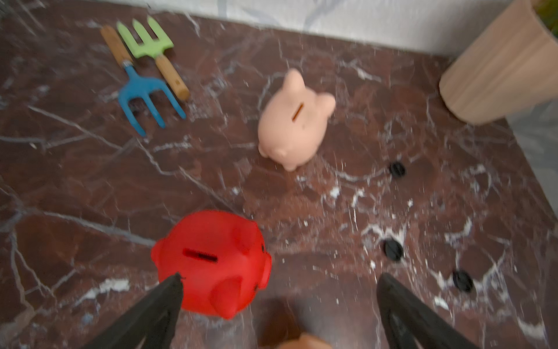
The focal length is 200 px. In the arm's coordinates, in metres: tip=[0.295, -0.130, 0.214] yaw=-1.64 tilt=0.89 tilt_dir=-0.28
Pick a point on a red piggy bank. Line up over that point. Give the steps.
Red piggy bank: pixel (212, 263)
Where the gripper would land: (251, 272)
Offset right in the picture ≈ -0.038 m
Offset up in the picture ≈ 0.008 m
Picture right, in the arm's axes = (cos(yaw), sin(yaw)) = (cos(-1.64), sin(-1.64)) = (-0.069, -0.998)
Picture up, in the arm's axes = (-sin(yaw), cos(yaw)) = (0.998, -0.069)
Move = offset right × picture right + offset up × picture up = -0.038 × (-0.069, -0.998) + 0.008 × (0.998, -0.069) = (0.011, 0.037) m
New position = tip + move = (0.295, -0.130) + (0.011, 0.037) = (0.306, -0.093) m
Length of the move = √(0.011² + 0.037²) = 0.039 m
Lined up before the move (within 0.02 m)? 0.039 ≥ 0.02, so no
